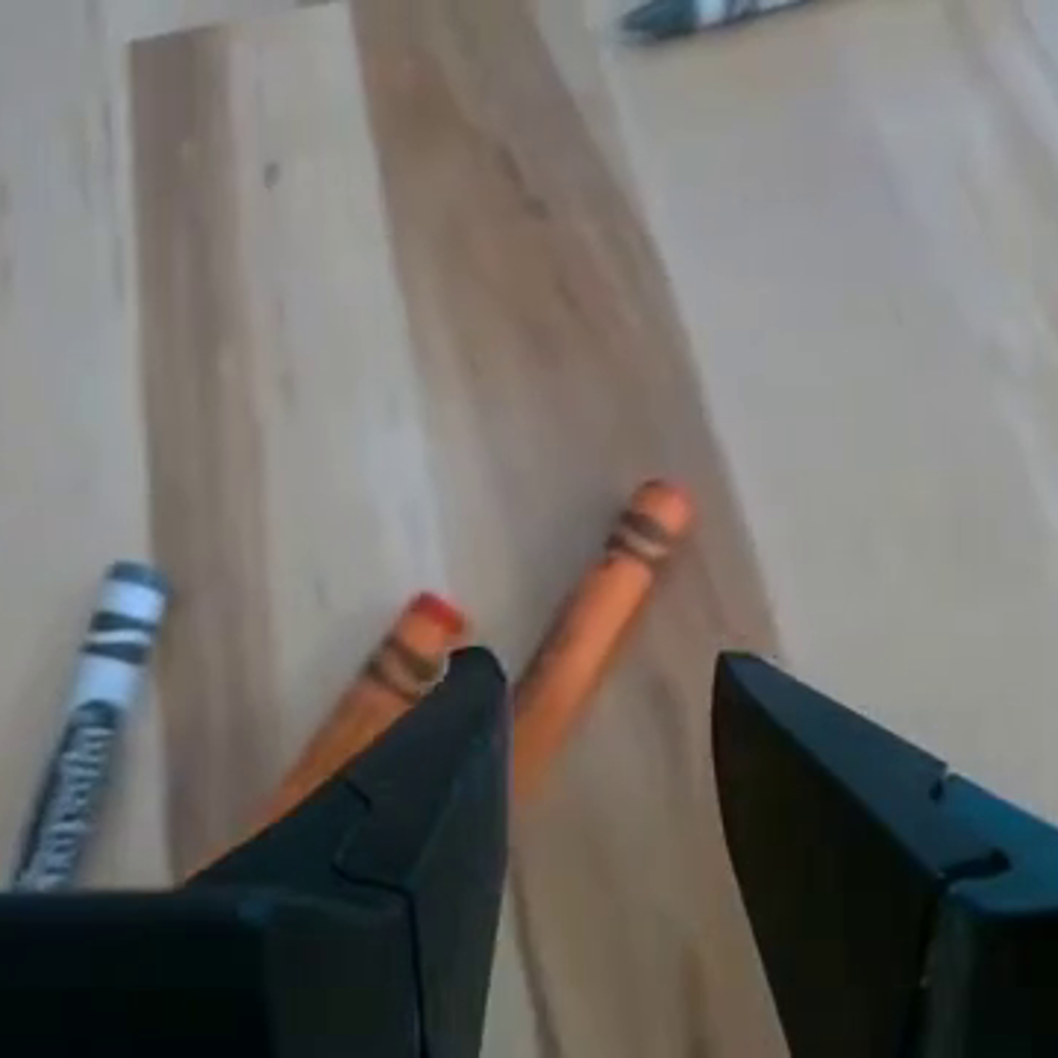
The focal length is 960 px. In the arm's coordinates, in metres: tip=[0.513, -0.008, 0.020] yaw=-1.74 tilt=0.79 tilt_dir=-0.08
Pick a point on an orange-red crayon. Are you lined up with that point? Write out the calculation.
Orange-red crayon: at (583, 642)
Where the gripper would land, going straight down: (622, 736)
Gap right in the image ≈ -0.005 m
Gap up in the image ≈ 0.012 m
Image right, in the arm's axes = (cos(yaw), sin(yaw)) = (cos(-1.74), sin(-1.74)) = (-0.168, -0.986)
Image up, in the arm's axes = (-sin(yaw), cos(yaw)) = (0.986, -0.168)
Move = gap right × image right + gap up × image up = -0.005 × (-0.168, -0.986) + 0.012 × (0.986, -0.168) = (0.013, 0.003) m
Goal = tip + move = (0.513, -0.008) + (0.013, 0.003) = (0.526, -0.005) m
Distance to move = √(0.013² + 0.003²) = 0.013 m
Lined up (within 0.02 m)? 0.013 < 0.02, so yes
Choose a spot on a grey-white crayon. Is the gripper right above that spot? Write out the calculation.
Grey-white crayon: at (113, 662)
Where the gripper would land, going straight down: (622, 736)
Gap right in the image ≈ -0.071 m
Gap up in the image ≈ 0.009 m
Image right, in the arm's axes = (cos(yaw), sin(yaw)) = (cos(-1.74), sin(-1.74)) = (-0.168, -0.986)
Image up, in the arm's axes = (-sin(yaw), cos(yaw)) = (0.986, -0.168)
Move = gap right × image right + gap up × image up = -0.071 × (-0.168, -0.986) + 0.009 × (0.986, -0.168) = (0.021, 0.068) m
Goal = tip + move = (0.513, -0.008) + (0.021, 0.068) = (0.534, 0.060) m
Distance to move = √(0.021² + 0.068²) = 0.071 m
Lined up (within 0.02 m)? 0.071 ≥ 0.02, so no
